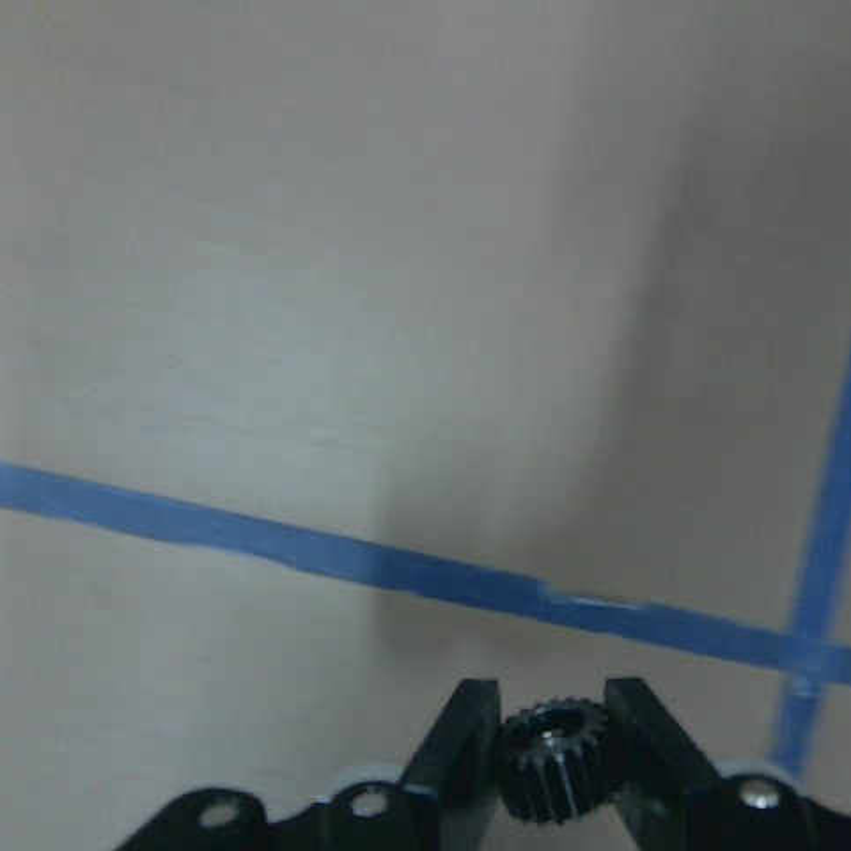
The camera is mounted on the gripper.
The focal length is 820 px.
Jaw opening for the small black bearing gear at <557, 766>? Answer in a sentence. The span of the small black bearing gear at <557, 766> from edge to edge is 1.9 cm.
